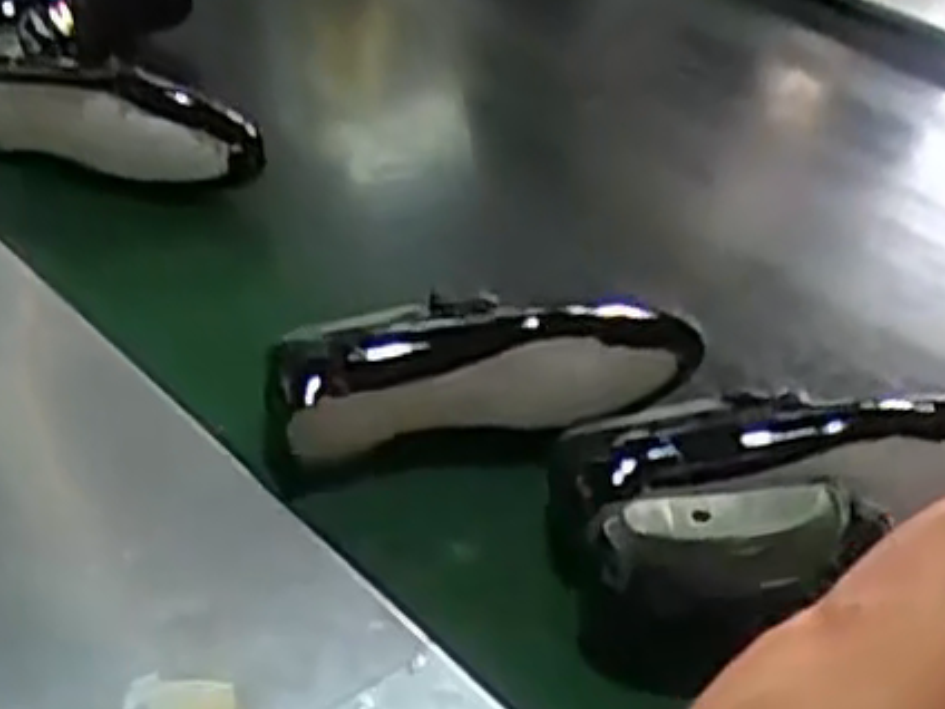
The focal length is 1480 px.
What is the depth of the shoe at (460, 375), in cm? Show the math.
Edge pixels: (265, 402), (700, 331)
True span across the line of sight ~ 27.3 cm
Span in the image = sqrt((700 - 265)**2 + (402 - 331)**2) = 441 px
Depth = focal length * true span / span in the image = 1480 * 27.3 / 441 = 91.6 cm
